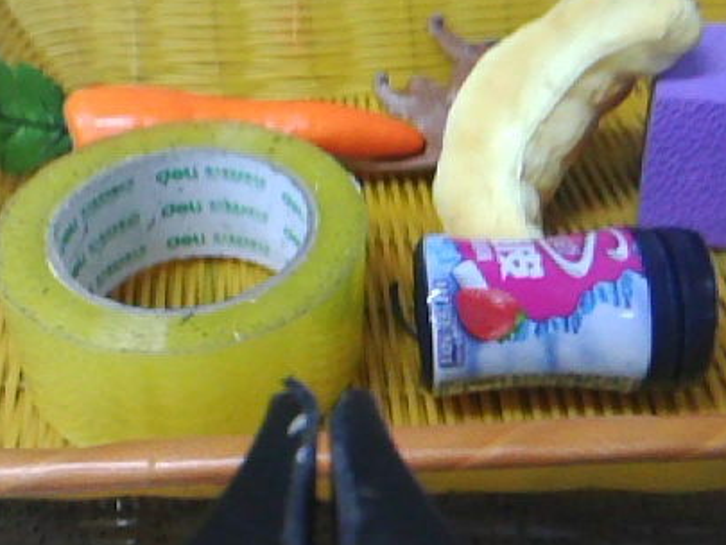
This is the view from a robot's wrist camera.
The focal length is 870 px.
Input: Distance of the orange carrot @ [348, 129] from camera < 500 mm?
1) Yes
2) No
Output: 1) Yes
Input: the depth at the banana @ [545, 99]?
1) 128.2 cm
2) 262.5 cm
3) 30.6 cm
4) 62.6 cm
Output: 3) 30.6 cm
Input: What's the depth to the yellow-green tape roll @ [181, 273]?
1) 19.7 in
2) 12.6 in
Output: 2) 12.6 in
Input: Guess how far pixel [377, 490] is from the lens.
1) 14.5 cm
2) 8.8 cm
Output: 2) 8.8 cm
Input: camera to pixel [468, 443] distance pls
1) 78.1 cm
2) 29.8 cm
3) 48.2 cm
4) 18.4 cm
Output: 4) 18.4 cm
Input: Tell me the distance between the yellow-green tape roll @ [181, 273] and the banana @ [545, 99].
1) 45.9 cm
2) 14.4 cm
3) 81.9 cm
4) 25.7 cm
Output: 2) 14.4 cm
